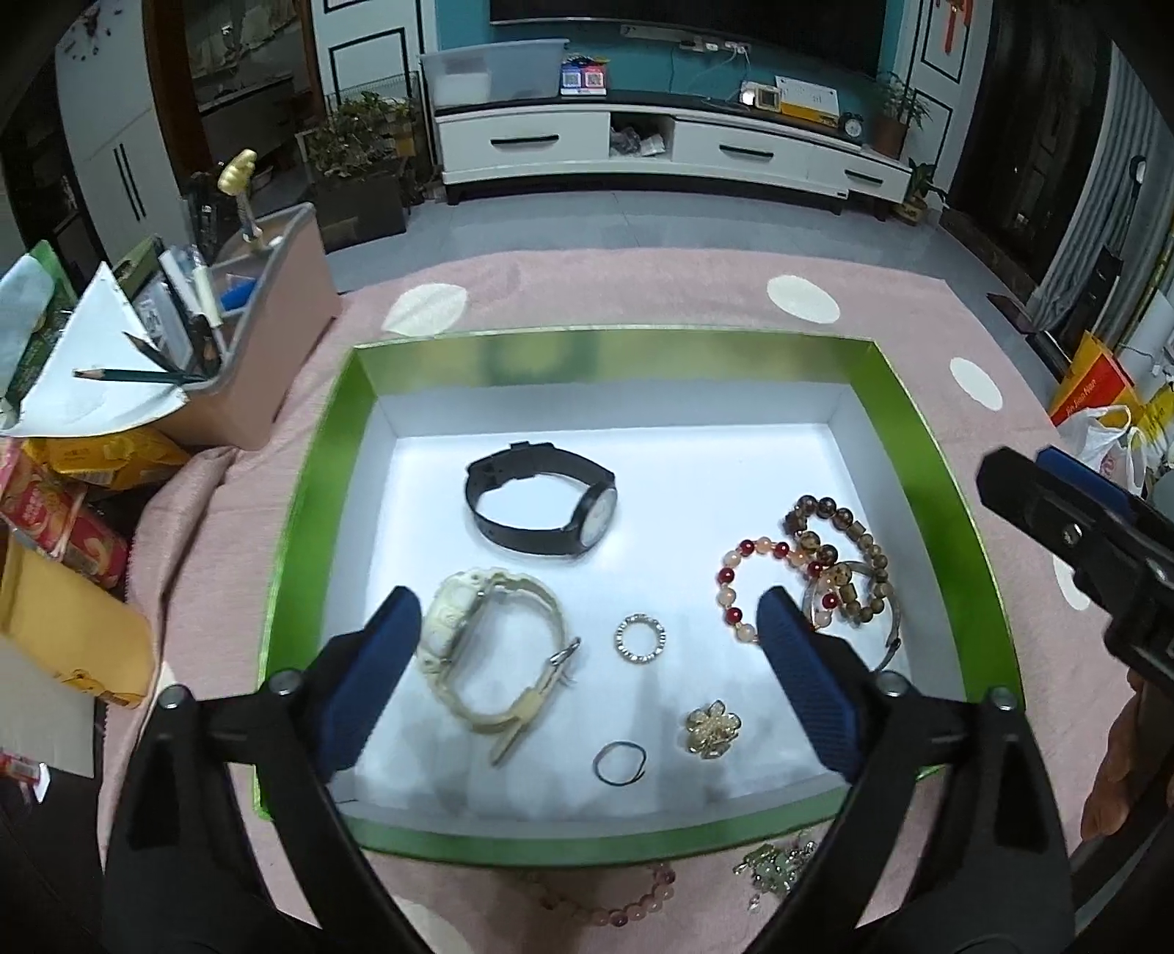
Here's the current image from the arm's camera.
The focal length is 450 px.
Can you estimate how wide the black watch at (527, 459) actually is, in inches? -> I'd put it at 2.9 in.
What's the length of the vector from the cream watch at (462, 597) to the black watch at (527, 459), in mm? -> It comes to 88 mm.
